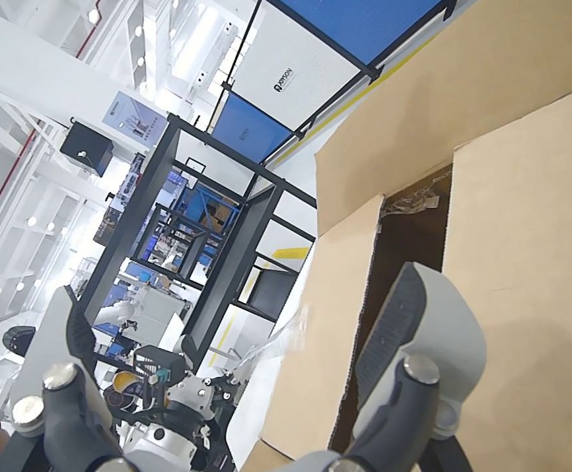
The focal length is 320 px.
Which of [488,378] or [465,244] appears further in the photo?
[465,244]

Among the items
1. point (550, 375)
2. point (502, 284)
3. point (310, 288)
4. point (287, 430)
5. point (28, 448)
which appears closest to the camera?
point (28, 448)

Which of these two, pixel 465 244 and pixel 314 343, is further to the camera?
pixel 314 343

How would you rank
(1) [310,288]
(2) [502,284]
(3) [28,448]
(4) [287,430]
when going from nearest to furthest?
(3) [28,448], (2) [502,284], (4) [287,430], (1) [310,288]

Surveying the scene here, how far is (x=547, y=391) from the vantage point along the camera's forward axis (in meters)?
0.132

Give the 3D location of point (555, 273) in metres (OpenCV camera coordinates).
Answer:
(0.124, 0.018, 0.155)

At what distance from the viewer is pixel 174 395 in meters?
0.405

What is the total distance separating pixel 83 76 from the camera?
3.135 m

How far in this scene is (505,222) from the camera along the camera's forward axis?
188mm

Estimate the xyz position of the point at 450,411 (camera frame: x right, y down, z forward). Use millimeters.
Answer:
(42, 46, 83)

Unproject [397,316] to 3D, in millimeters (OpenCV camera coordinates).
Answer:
(32, 25, 96)

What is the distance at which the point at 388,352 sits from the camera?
0.089 metres

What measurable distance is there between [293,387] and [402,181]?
0.209 metres

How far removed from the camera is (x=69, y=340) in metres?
0.083

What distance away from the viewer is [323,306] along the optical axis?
312 mm

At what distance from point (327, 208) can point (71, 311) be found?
0.340 m

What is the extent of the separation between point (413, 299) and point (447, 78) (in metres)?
0.236

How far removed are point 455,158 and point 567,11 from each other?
0.335 feet

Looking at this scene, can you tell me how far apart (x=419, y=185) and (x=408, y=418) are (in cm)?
23.6

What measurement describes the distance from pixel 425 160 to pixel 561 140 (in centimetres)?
9.5

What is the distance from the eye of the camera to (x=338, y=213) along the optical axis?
378 millimetres

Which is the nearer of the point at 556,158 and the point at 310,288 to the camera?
the point at 556,158

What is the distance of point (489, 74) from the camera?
228 millimetres
